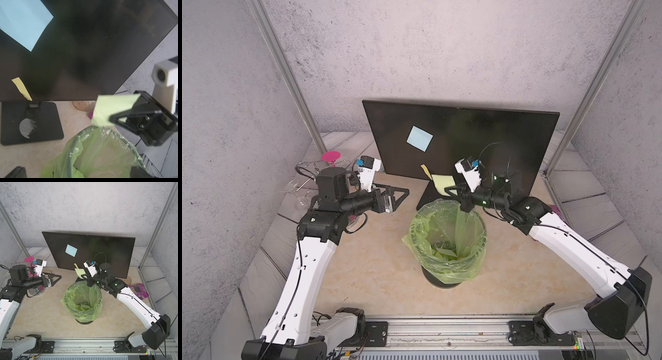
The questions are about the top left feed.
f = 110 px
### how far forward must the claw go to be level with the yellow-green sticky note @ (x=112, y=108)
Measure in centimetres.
11.9

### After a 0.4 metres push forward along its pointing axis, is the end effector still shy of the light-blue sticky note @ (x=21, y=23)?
no

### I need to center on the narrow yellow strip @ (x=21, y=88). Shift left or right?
left

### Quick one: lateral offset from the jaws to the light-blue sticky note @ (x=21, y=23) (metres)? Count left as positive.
0.094

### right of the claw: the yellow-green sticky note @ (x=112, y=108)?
yes

